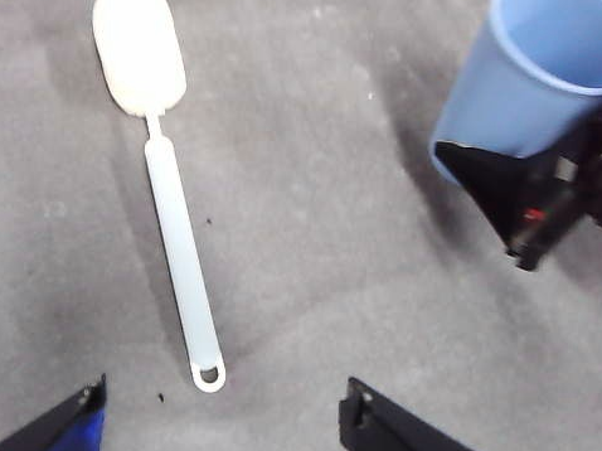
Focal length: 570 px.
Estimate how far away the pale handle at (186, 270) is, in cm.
36.4
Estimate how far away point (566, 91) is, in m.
0.295
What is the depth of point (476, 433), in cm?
35.1
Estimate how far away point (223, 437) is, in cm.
32.7
